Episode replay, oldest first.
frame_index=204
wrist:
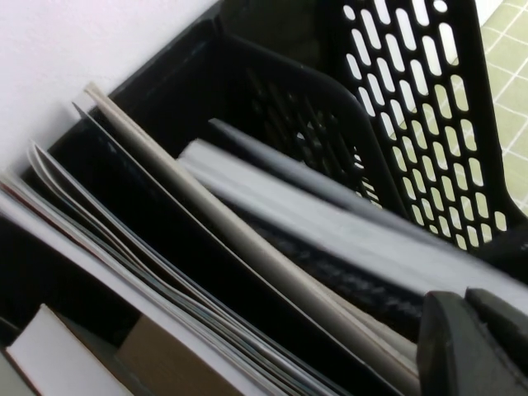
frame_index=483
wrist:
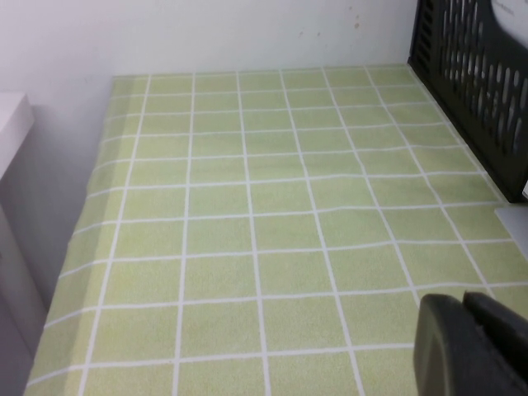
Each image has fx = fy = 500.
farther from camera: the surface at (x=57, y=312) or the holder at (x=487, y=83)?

the holder at (x=487, y=83)

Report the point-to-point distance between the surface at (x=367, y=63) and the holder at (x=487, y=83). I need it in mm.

around 186 mm

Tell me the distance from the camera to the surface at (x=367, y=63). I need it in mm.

around 574 mm

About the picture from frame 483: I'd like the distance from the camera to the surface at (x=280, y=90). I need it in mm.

around 527 mm

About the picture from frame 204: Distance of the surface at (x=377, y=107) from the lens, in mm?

around 352 mm

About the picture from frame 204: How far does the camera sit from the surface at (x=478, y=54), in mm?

around 255 mm

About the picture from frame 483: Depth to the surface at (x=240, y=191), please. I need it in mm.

around 386 mm

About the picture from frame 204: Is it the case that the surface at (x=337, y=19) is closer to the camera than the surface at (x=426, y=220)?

yes

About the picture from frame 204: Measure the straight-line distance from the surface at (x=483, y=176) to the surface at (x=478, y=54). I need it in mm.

around 97 mm

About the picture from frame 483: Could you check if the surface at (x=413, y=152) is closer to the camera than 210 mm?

no

